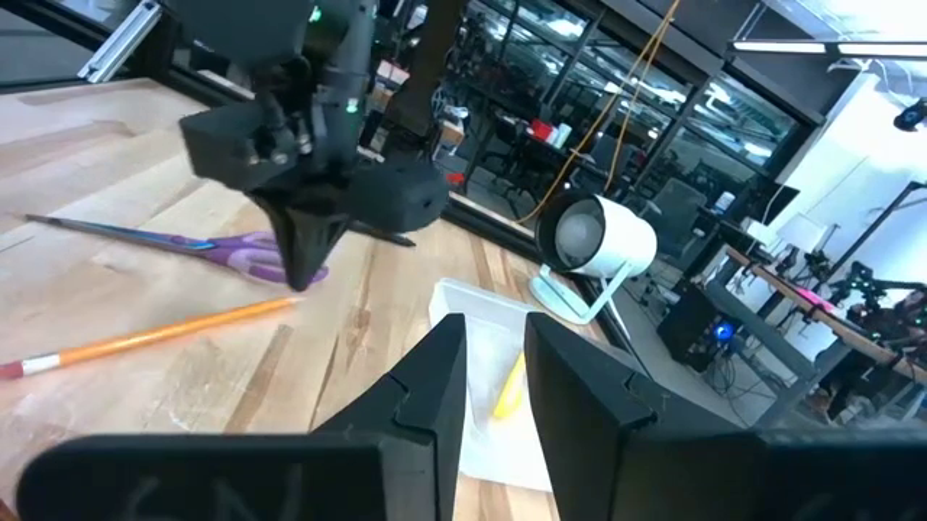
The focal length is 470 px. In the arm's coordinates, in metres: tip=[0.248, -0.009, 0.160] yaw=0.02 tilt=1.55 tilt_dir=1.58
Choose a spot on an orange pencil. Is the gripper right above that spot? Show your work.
Orange pencil: at (36, 363)
Going straight down, the gripper lands: below the image
Error right in the image ≈ -0.169 m
Error up in the image ≈ 0.104 m
Image right, in the arm's axes = (cos(yaw), sin(yaw)) = (cos(0.02), sin(0.02)) = (1.000, 0.020)
Image up, in the arm's axes = (-sin(yaw), cos(yaw)) = (-0.020, 1.000)
Move = error right × image right + error up × image up = -0.169 × (1.000, 0.020) + 0.104 × (-0.020, 1.000) = (-0.171, 0.101) m
Target = tip + move = (0.248, -0.009) + (-0.171, 0.101) = (0.077, 0.092) m
Distance to move = √((-0.171)² + 0.101²) = 0.199 m
Lined up (within 0.02 m)? 0.199 ≥ 0.02, so no
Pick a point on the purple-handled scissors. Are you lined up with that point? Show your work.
Purple-handled scissors: at (246, 252)
Going straight down, the gripper lands: below the image
Error right in the image ≈ -0.137 m
Error up in the image ≈ 0.273 m
Image right, in the arm's axes = (cos(yaw), sin(yaw)) = (cos(0.02), sin(0.02)) = (1.000, 0.020)
Image up, in the arm's axes = (-sin(yaw), cos(yaw)) = (-0.020, 1.000)
Move = error right × image right + error up × image up = -0.137 × (1.000, 0.020) + 0.273 × (-0.020, 1.000) = (-0.142, 0.270) m
Target = tip + move = (0.248, -0.009) + (-0.142, 0.270) = (0.106, 0.261) m
Distance to move = √((-0.142)² + 0.270²) = 0.305 m
Lined up (within 0.02 m)? 0.305 ≥ 0.02, so no
